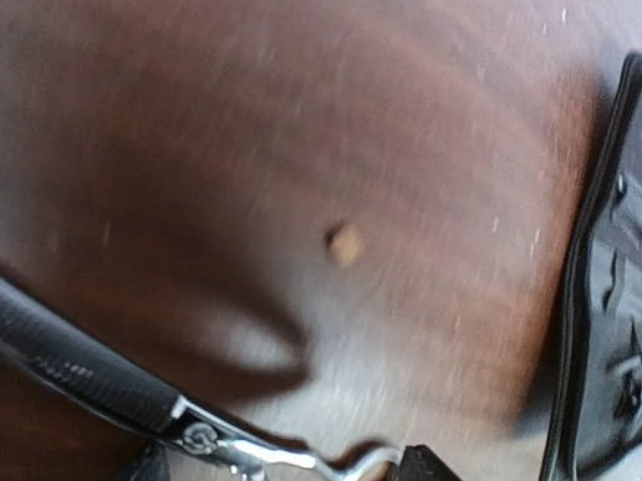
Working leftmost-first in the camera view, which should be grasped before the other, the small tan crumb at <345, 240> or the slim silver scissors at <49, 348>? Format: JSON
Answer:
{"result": "the slim silver scissors"}
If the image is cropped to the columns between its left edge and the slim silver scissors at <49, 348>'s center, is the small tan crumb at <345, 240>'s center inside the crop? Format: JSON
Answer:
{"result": "no"}
